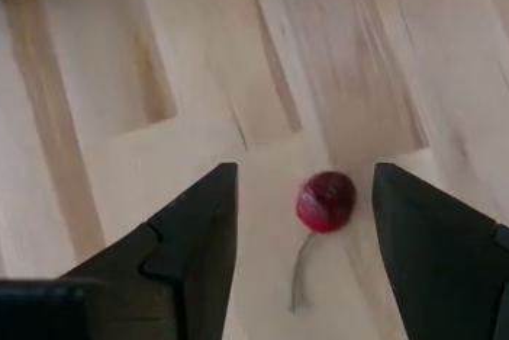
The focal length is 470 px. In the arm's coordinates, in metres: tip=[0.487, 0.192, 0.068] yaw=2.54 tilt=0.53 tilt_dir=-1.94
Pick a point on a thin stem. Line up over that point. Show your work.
Thin stem: pixel (299, 269)
Spot straight below the gripper: (322, 186)
Error right in the image ≈ -0.010 m
Error up in the image ≈ -0.031 m
Image right, in the arm's axes = (cos(yaw), sin(yaw)) = (cos(2.54), sin(2.54)) = (-0.824, 0.566)
Image up, in the arm's axes = (-sin(yaw), cos(yaw)) = (-0.566, -0.824)
Move = error right × image right + error up × image up = -0.010 × (-0.824, 0.566) + (-0.031) × (-0.566, -0.824) = (0.026, 0.020) m
New position = tip + move = (0.487, 0.192) + (0.026, 0.020) = (0.513, 0.212) m
Distance to move = √(0.026² + 0.020²) = 0.033 m
Lined up before the move (within 0.02 m)? 0.033 ≥ 0.02, so no
